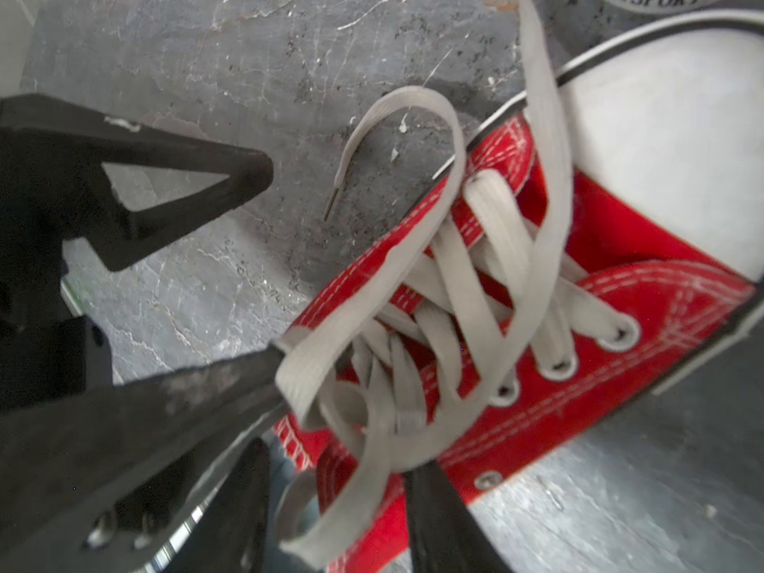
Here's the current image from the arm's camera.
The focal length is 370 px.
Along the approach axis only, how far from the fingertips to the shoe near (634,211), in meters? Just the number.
0.034

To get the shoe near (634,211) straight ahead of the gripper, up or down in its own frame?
up

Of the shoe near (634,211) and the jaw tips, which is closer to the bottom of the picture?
the jaw tips

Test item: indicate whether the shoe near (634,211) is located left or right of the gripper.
right

